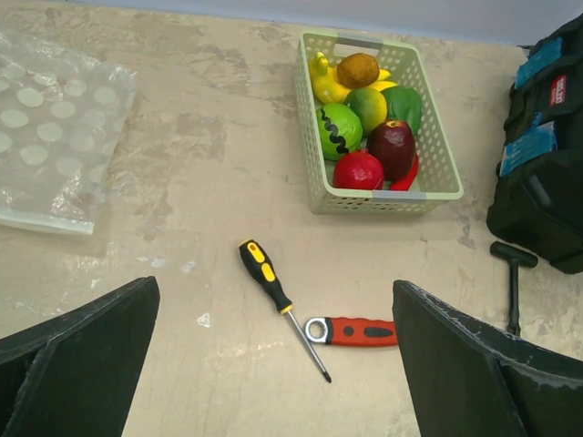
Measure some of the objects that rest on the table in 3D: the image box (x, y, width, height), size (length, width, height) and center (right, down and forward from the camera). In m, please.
1. yellow black screwdriver: [239, 239, 93, 144]; [0.196, 0.027, 0.031]; [-0.004, 0.113, 0.483] m

